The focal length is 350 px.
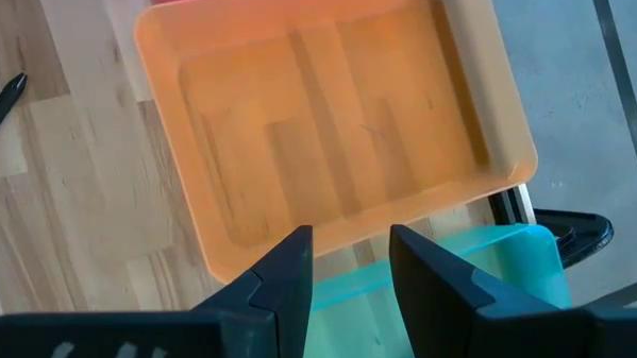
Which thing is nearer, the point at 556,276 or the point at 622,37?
the point at 556,276

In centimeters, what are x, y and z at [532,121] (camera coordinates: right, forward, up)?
(80.4, 127.5, 21.6)

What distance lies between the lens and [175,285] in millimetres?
278

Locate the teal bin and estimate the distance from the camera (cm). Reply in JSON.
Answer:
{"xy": [508, 270], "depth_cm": 32.1}

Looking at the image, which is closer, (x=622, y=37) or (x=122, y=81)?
(x=122, y=81)

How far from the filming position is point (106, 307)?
0.27 metres

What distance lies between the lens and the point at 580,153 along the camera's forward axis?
130.8 centimetres

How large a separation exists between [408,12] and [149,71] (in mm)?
232

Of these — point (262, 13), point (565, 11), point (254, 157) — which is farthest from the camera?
point (565, 11)

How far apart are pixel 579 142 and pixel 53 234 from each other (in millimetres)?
1613

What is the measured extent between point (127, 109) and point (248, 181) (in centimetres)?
11.1

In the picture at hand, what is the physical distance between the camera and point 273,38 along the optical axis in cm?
29.9

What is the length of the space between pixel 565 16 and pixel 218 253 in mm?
1628

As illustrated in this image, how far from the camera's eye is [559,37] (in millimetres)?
1309

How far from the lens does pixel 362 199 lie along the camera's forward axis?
307 mm

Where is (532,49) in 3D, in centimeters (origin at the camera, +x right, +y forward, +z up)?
(81.2, 128.5, 49.3)

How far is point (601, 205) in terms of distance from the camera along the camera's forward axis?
132.2 centimetres

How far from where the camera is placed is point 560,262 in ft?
0.86

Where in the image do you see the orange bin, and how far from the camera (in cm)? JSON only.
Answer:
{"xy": [328, 126], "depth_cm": 30.4}
